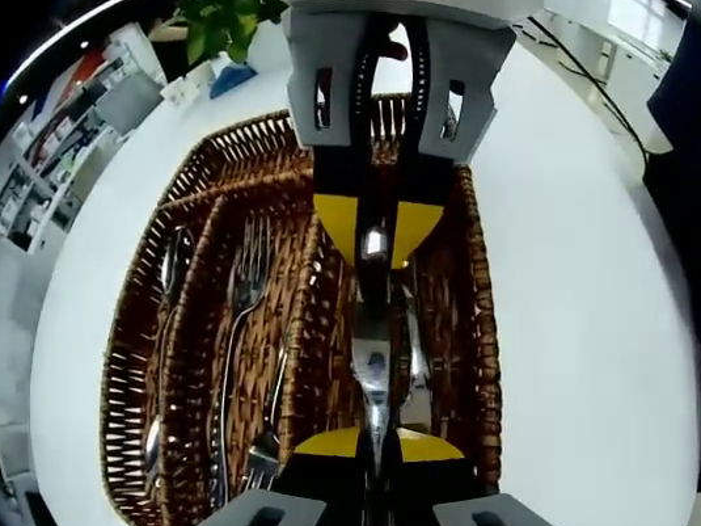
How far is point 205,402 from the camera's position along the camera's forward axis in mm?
146

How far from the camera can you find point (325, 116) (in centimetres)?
10.4

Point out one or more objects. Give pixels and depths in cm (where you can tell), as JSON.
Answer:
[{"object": "shiny steel knife blade", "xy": [370, 361]}, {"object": "brown woven wicker cutlery tray", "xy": [182, 348], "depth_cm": 13.9}]

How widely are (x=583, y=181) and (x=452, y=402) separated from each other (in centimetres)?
22.9

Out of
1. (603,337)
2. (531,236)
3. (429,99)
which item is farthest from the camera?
(531,236)

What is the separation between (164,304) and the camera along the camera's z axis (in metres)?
0.20

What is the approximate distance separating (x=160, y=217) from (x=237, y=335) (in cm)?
13.4

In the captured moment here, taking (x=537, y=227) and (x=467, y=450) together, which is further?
(x=537, y=227)

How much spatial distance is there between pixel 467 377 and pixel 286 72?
0.57 meters

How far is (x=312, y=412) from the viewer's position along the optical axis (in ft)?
0.40

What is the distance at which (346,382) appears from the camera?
0.14 metres

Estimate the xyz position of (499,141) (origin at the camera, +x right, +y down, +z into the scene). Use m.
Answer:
(0.139, -0.123, 0.221)

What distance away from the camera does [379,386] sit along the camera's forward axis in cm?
10.3

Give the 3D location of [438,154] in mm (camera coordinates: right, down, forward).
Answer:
(35, -47, 106)

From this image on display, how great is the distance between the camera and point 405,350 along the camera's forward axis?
142 mm

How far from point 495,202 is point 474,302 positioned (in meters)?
0.12

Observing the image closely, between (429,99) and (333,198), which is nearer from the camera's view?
(429,99)

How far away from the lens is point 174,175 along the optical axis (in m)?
0.22
